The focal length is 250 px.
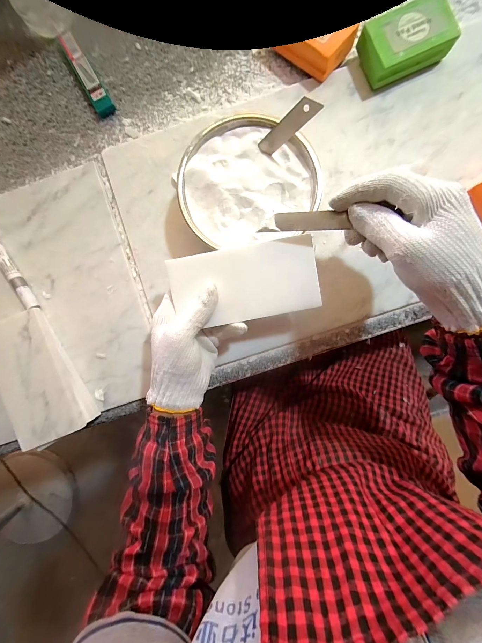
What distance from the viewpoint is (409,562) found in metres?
0.176

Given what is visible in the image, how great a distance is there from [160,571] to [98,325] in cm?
25.8

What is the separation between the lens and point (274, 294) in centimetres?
26.0

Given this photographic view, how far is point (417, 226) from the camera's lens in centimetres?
18.3

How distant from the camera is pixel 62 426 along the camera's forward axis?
292mm

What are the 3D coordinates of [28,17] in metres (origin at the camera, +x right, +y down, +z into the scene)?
(-0.270, -0.387, 0.305)

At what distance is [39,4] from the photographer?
0.299m

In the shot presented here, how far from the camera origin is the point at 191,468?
9.77 inches

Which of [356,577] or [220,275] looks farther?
[220,275]

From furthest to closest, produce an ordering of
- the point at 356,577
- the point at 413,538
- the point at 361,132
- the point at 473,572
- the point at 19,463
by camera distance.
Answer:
the point at 19,463
the point at 361,132
the point at 413,538
the point at 356,577
the point at 473,572

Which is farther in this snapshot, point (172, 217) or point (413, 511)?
point (172, 217)

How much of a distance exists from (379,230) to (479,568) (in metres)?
0.217

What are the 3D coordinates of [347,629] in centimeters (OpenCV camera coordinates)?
(6.1, 17.5, 15.0)

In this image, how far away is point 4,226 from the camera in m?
0.316

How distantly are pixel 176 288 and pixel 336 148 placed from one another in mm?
264

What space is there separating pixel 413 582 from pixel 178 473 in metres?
0.188

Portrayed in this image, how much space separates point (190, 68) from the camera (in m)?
0.315

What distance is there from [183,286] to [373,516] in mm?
263

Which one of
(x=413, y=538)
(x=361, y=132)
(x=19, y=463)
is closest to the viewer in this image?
(x=413, y=538)

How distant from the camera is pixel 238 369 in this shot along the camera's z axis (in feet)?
1.057

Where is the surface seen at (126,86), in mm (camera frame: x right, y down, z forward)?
(-151, -310, 317)

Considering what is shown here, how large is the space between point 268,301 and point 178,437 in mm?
161

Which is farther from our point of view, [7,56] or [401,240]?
[7,56]
